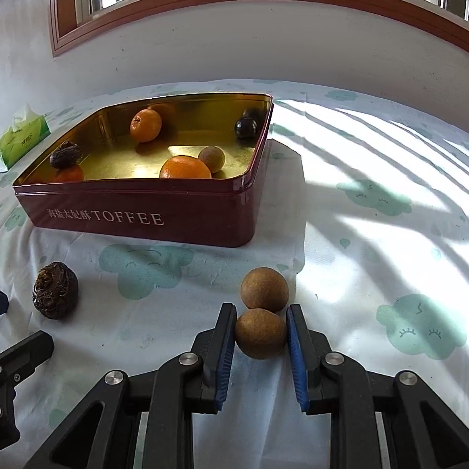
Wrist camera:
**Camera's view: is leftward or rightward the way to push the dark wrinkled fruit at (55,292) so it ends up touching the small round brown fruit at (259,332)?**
rightward

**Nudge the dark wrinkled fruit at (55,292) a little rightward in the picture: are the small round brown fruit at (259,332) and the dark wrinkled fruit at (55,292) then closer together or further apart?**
closer together

